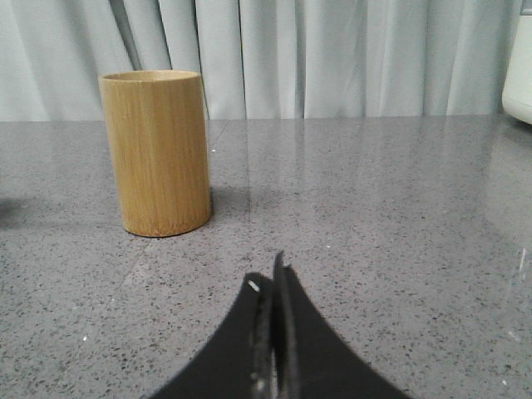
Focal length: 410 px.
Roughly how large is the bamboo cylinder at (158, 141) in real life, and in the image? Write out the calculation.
Actual size ≈ 14.9 cm
Endpoints: (149, 70), (171, 235)
Size in the image = sqrt((171 - 149)^2 + (235 - 70)^2) = 166 px
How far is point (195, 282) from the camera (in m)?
0.29
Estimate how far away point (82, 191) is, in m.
0.46
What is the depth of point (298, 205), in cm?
40.3
